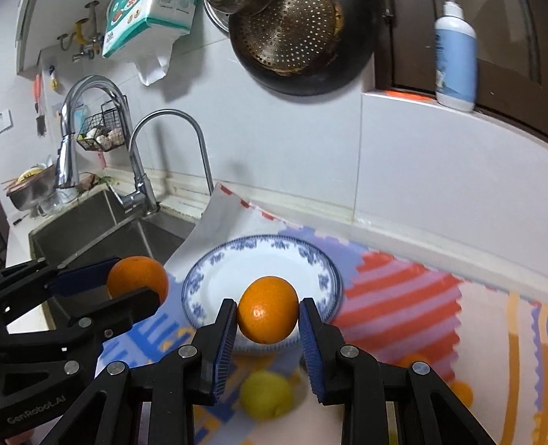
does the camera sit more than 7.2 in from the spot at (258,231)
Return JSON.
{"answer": true}
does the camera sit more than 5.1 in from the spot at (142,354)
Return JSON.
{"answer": true}
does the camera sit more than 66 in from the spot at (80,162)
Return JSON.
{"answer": false}
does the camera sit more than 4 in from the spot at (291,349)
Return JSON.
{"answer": true}
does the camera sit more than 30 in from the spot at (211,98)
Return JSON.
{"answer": false}
